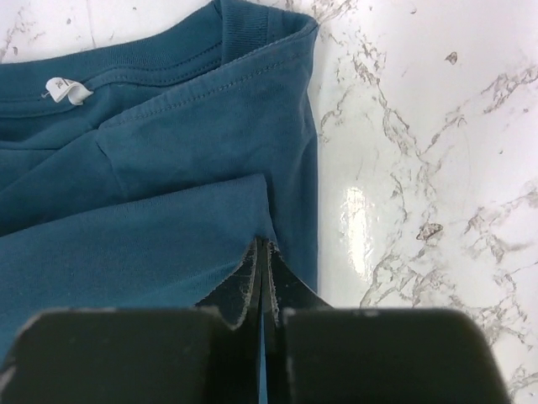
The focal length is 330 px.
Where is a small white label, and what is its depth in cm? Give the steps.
Position in the image: (60, 87)
Edge pixels: (46, 86), (86, 96)
Span in pixels = √((86 − 46)² + (96 − 86)²) = 41 px
Physical span ≈ 2.0 cm
Distance = focal length × physical span ÷ span in pixels = 330 × 2.0 ÷ 41 = 16.1 cm
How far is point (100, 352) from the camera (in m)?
0.031
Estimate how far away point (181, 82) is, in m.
0.160
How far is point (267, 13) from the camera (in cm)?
14.7
